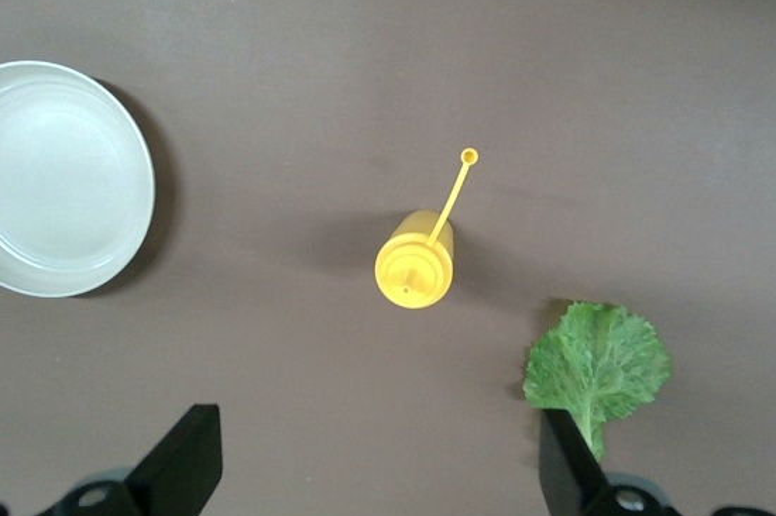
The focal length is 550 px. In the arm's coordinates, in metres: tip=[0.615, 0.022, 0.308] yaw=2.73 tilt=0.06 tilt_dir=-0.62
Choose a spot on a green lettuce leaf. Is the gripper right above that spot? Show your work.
Green lettuce leaf: pixel (601, 364)
Spot straight below the gripper: (414, 296)
Error right in the image ≈ 0.149 m
Error up in the image ≈ -0.092 m
Image right, in the arm's axes = (cos(yaw), sin(yaw)) = (cos(2.73), sin(2.73)) = (-0.916, 0.400)
Image up, in the arm's axes = (-sin(yaw), cos(yaw)) = (-0.400, -0.916)
Move = error right · image right + error up · image up = 0.149 · (-0.916, 0.400) + (-0.092) · (-0.400, -0.916) = (-0.100, 0.144) m
Target = tip + move = (0.615, 0.022) + (-0.100, 0.144) = (0.515, 0.166) m
Length of the move = √((-0.100)² + 0.144²) = 0.175 m
Lined up (within 0.02 m)? 0.175 ≥ 0.02, so no
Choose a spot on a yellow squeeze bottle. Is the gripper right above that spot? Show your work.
Yellow squeeze bottle: pixel (412, 269)
Spot straight below the gripper: (414, 296)
Error right in the image ≈ -0.001 m
Error up in the image ≈ 0.016 m
Image right, in the arm's axes = (cos(yaw), sin(yaw)) = (cos(2.73), sin(2.73)) = (-0.916, 0.400)
Image up, in the arm's axes = (-sin(yaw), cos(yaw)) = (-0.400, -0.916)
Move = error right · image right + error up · image up = -0.001 · (-0.916, 0.400) + 0.016 · (-0.400, -0.916) = (-0.005, -0.015) m
Target = tip + move = (0.615, 0.022) + (-0.005, -0.015) = (0.610, 0.007) m
Length of the move = √((-0.005)² + (-0.015)²) = 0.016 m
Lined up (within 0.02 m)? 0.016 < 0.02, so yes
